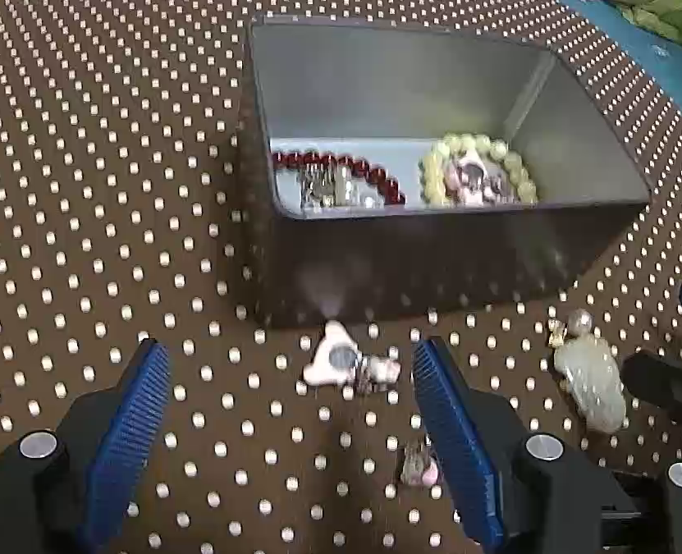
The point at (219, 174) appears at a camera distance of 22cm.
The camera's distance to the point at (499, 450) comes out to 8cm.
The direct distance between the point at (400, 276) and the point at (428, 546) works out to 9cm.
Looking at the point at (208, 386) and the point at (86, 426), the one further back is the point at (208, 386).
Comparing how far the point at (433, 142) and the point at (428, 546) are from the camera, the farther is the point at (433, 142).
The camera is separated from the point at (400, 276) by 17cm.
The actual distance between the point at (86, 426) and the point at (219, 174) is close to 16cm.
